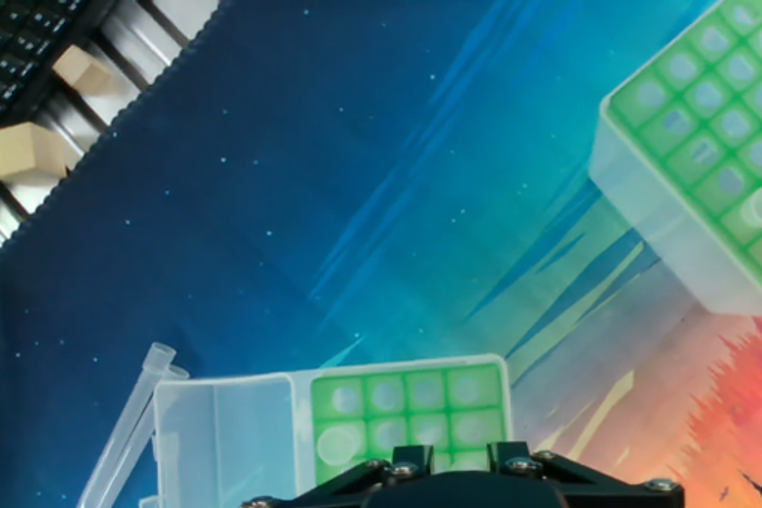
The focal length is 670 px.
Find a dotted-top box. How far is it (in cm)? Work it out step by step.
Position in the image: (427, 407)
Edge pixels: (314, 430), (505, 414)
Size in the image = √((505 − 314)² + (430 − 414)²) = 192 px
Physical size ≈ 8.3 cm
Distance = focal length × physical size ÷ size in the image = 670 × 8.3 ÷ 192 = 29.0 cm
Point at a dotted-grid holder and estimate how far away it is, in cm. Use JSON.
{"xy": [749, 113], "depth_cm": 28.7}
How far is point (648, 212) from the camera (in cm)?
36.0
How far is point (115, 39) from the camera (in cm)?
46.3
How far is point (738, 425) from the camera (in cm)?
40.5
